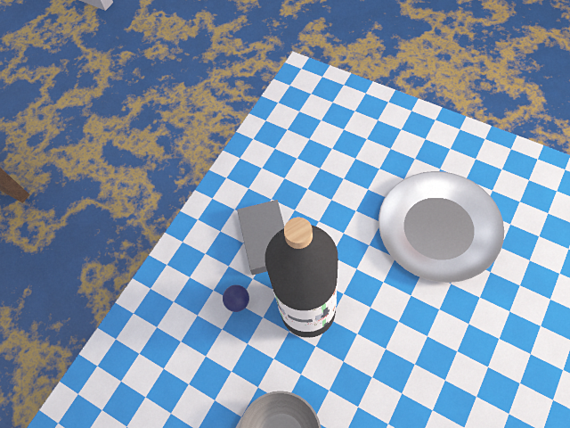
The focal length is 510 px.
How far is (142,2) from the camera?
7.372 feet

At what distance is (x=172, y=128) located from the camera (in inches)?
76.12

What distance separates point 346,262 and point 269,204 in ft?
0.54

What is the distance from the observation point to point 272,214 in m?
0.88

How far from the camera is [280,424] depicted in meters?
0.75

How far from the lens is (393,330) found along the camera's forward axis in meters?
0.80

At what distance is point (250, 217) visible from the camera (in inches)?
34.49

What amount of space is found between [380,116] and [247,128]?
0.840 ft

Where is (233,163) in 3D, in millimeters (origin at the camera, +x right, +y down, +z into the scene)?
(-95, -94, 957)

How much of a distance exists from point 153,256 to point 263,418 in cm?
32.7

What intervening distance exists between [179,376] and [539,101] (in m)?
1.66

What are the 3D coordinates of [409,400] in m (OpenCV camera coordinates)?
(0.182, 0.273, 0.753)

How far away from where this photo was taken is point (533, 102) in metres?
1.86

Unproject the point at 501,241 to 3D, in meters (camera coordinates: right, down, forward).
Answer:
(0.350, 0.044, 0.831)

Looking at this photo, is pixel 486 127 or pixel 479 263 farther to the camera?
pixel 486 127

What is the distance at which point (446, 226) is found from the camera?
0.87 meters

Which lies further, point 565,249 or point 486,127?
point 486,127

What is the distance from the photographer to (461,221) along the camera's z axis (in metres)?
0.87

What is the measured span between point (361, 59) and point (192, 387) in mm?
1568

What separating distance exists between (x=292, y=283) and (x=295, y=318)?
0.450ft
